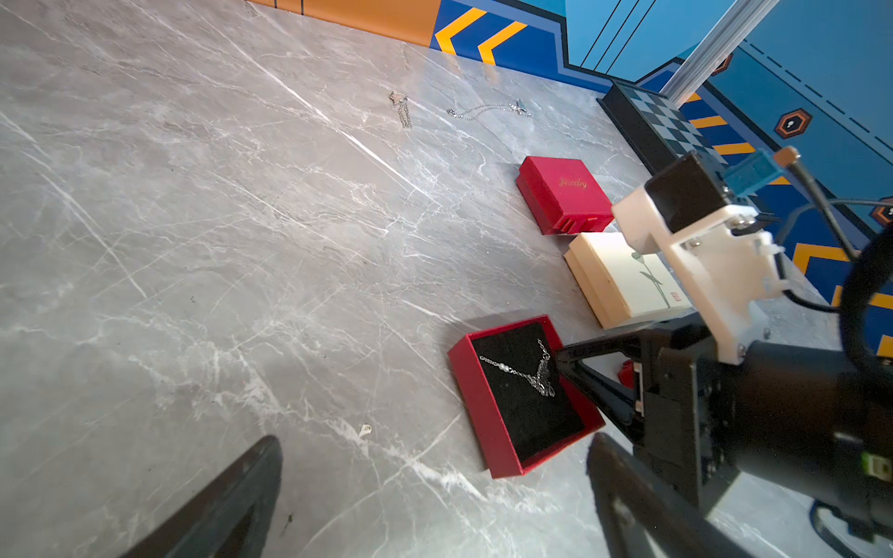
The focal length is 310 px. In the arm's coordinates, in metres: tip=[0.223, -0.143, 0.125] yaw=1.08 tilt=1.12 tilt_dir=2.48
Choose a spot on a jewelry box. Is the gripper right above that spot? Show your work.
Jewelry box: at (476, 401)
Spot straight below the gripper: (371, 480)
Error right in the image ≈ 0.061 m
Error up in the image ≈ 0.041 m
Image right, in the arm's axes = (cos(yaw), sin(yaw)) = (cos(1.08), sin(1.08)) = (0.471, 0.882)
Image up, in the arm's axes = (-sin(yaw), cos(yaw)) = (-0.882, 0.471)
Move = error right · image right + error up · image up = 0.061 · (0.471, 0.882) + 0.041 · (-0.882, 0.471) = (-0.007, 0.073) m
Target = tip + move = (0.223, -0.143) + (-0.007, 0.073) = (0.216, -0.070) m
Length of the move = √((-0.007)² + 0.073²) = 0.073 m
Lined up (within 0.02 m)? 0.073 ≥ 0.02, so no
